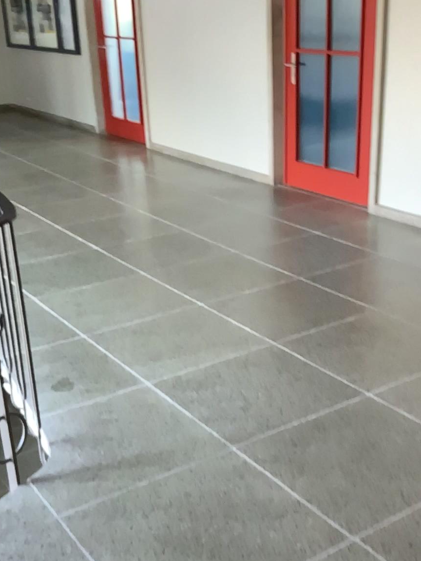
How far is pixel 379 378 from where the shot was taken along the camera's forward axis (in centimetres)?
336

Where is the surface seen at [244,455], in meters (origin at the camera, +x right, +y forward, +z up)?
(0.12, 2.84, -0.64)

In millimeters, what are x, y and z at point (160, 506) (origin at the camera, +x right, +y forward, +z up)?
(-167, 2565, -749)

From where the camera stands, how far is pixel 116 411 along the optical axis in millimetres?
3191

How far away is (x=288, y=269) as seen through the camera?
15.8 ft

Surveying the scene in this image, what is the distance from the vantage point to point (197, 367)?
3.54 meters

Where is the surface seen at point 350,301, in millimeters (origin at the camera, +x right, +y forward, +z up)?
(763, 4238, -116)

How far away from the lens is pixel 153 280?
186 inches

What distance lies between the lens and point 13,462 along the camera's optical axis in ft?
8.84

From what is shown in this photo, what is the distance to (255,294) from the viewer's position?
14.5 ft

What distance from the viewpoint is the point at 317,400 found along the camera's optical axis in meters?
3.21

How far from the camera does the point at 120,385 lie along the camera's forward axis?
11.2 ft
